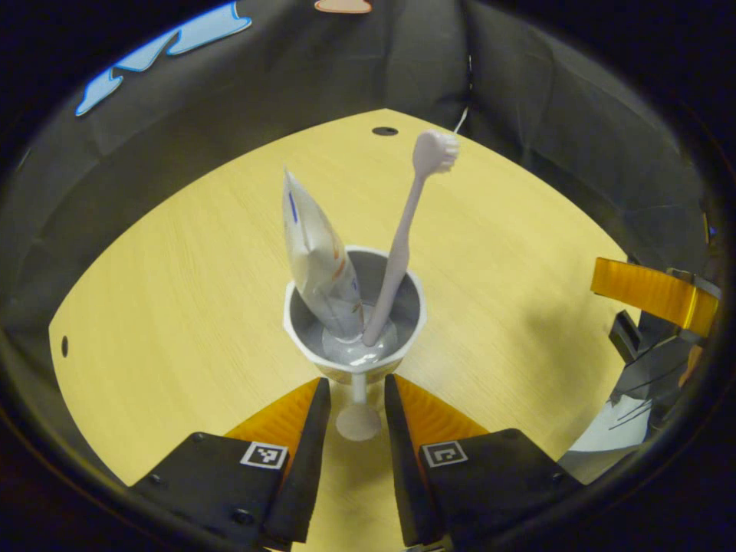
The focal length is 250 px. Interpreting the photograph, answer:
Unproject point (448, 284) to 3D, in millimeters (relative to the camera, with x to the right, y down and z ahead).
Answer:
(94, 11, 272)

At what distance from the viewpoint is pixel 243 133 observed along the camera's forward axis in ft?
1.32

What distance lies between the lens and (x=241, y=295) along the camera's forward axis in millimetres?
263

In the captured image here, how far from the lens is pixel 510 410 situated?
19.1 cm

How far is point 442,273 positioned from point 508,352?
0.13m

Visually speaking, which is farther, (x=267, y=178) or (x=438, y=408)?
(x=267, y=178)

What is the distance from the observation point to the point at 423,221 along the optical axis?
1.059 ft

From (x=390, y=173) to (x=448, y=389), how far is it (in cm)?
37.1

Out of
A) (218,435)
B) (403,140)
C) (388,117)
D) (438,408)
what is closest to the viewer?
(438,408)

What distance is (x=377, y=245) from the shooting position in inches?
11.83

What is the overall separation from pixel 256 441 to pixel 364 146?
1.719 ft

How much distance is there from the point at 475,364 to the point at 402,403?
14.9cm

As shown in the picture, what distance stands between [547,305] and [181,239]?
0.56 meters

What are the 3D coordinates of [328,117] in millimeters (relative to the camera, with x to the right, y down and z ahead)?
(-95, -465, 496)

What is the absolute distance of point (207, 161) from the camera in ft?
1.30

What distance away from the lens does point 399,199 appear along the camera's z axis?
346 millimetres

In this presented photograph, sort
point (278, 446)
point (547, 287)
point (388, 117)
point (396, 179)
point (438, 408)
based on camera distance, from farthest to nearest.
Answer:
point (388, 117), point (396, 179), point (547, 287), point (438, 408), point (278, 446)

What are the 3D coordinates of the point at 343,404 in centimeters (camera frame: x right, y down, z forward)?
(-2.2, 13.6, 19.7)

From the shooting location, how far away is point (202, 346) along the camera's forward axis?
22.6 centimetres

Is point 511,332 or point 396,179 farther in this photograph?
point 396,179

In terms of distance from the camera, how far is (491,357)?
225mm

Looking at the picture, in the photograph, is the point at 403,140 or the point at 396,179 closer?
the point at 396,179

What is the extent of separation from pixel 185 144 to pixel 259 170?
0.20m
